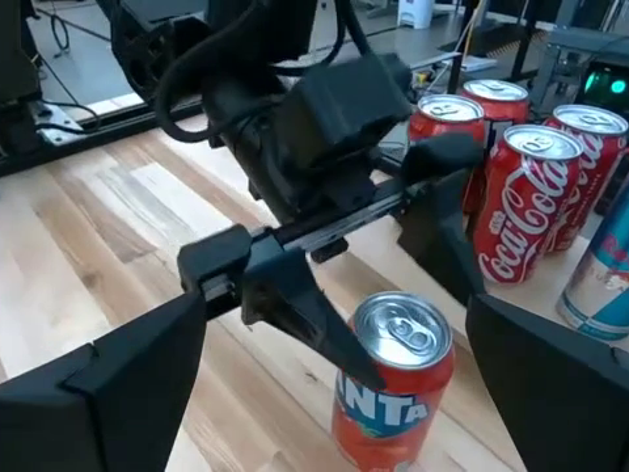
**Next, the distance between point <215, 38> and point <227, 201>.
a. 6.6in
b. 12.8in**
b

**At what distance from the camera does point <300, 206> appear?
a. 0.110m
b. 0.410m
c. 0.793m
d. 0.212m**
d

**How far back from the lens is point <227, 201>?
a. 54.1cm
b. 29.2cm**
a

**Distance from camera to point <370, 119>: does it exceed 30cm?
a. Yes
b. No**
b

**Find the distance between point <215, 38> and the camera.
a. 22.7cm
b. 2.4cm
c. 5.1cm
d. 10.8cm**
a

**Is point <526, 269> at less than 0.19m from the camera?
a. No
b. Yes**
a

